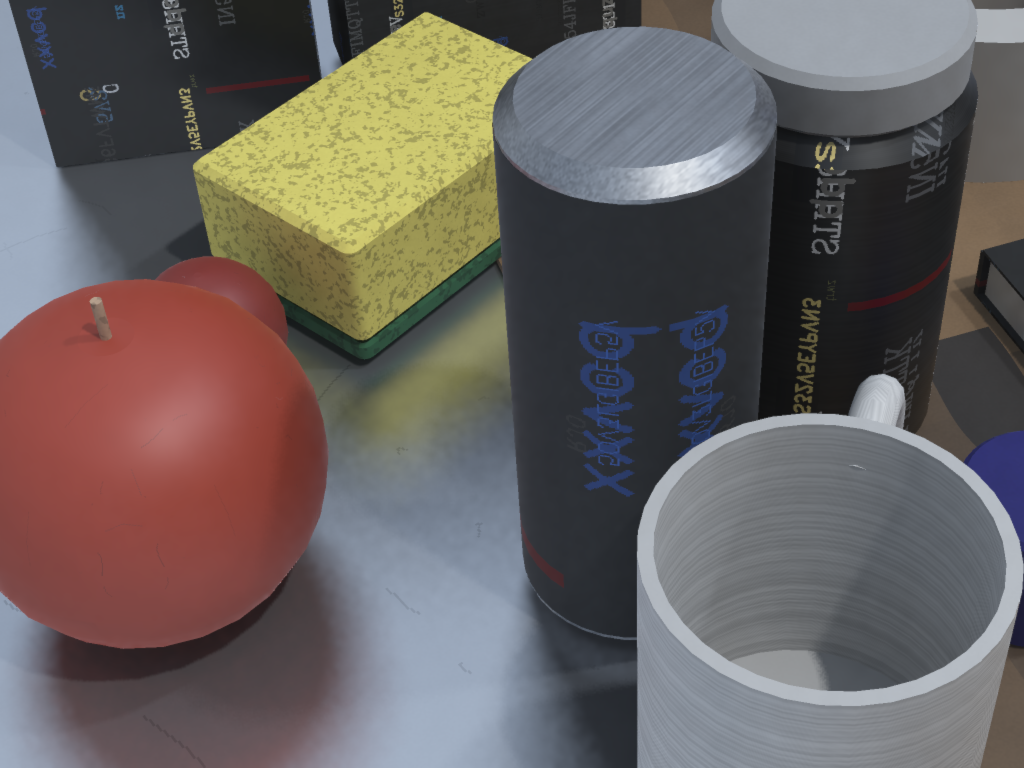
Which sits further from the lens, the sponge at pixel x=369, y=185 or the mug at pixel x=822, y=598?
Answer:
the sponge
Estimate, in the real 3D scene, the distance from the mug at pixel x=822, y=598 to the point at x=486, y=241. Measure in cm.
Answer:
15.9 cm
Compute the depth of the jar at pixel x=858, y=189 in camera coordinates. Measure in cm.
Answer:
36.9 cm
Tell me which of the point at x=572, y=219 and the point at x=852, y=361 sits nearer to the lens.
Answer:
the point at x=572, y=219
